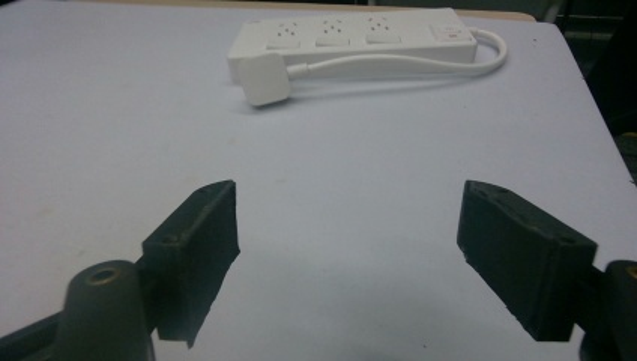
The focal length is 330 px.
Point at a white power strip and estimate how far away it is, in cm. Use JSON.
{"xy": [412, 41], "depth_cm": 27.9}
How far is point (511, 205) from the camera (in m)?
0.081
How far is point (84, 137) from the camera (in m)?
0.253
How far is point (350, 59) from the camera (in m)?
0.256
